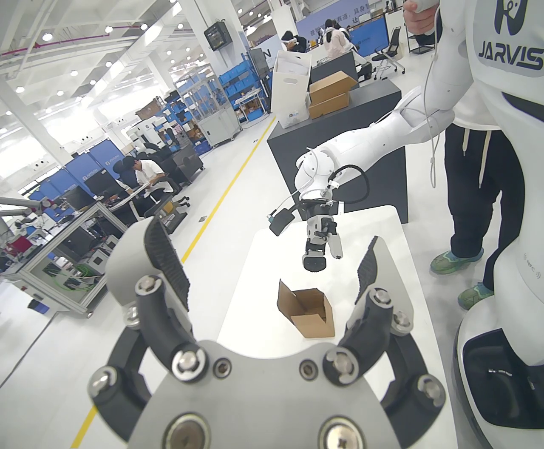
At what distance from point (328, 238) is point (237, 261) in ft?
5.210

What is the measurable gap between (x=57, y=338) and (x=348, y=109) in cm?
395.1

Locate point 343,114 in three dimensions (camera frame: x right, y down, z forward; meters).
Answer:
(0.413, -0.601, 1.059)

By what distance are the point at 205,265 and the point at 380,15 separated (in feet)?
25.022

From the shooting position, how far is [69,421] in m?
1.393

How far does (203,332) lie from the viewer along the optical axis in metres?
1.521

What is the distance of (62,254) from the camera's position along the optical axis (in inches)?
103.40

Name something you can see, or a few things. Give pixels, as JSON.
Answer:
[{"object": "carton", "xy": [307, 313]}]

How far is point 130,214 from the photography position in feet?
10.033

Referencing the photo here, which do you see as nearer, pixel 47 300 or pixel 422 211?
pixel 422 211

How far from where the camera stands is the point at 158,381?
137.6cm

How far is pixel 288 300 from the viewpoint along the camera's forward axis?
0.513m

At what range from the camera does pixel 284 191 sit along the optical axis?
2.545 metres

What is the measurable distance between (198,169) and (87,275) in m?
3.141

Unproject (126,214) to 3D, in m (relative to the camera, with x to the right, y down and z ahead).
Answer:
(-2.144, -0.191, 3.056)

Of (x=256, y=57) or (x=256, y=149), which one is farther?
(x=256, y=57)

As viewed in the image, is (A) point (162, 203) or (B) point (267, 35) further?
(B) point (267, 35)

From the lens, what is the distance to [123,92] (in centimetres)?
644.1
